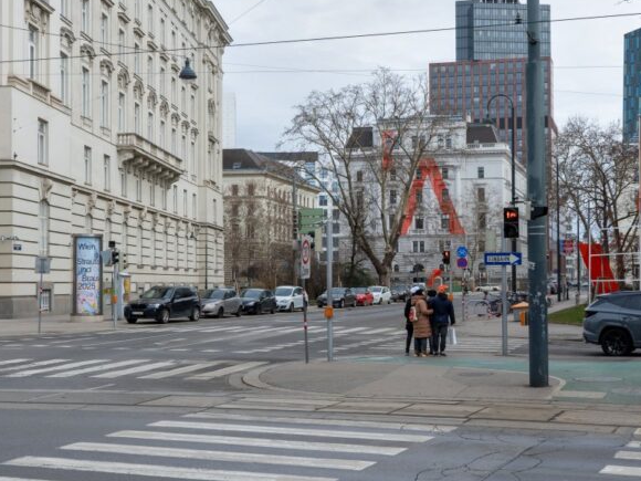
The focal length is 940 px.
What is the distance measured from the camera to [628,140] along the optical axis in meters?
55.5

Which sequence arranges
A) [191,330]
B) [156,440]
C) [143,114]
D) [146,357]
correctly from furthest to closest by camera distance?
1. [143,114]
2. [191,330]
3. [146,357]
4. [156,440]

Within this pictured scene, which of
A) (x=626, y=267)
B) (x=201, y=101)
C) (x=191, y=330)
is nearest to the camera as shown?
(x=191, y=330)

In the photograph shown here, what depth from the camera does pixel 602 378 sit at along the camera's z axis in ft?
54.4

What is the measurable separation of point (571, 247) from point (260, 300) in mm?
17744

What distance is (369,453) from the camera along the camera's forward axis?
9632 mm

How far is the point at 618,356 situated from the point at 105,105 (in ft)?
127

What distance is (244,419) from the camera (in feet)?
40.9

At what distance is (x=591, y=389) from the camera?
15.2 m

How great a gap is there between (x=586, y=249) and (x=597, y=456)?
88.5 ft

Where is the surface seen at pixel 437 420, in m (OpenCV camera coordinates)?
(1.52, 2.35, 12.31)

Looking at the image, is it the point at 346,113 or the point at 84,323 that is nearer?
the point at 84,323

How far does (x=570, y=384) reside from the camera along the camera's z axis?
630 inches

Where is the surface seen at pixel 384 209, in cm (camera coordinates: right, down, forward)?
(496, -241, 7344)

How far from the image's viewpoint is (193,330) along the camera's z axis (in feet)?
117

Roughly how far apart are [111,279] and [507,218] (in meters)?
37.3

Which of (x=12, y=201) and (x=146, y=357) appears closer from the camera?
(x=146, y=357)

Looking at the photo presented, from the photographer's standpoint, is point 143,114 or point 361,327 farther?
point 143,114

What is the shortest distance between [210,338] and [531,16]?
17393 mm

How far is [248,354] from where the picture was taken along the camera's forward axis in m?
24.0

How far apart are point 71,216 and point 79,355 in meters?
25.8

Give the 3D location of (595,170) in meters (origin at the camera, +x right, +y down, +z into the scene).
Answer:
(14.51, -3.68, 49.46)

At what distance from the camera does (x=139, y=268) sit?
60.4m
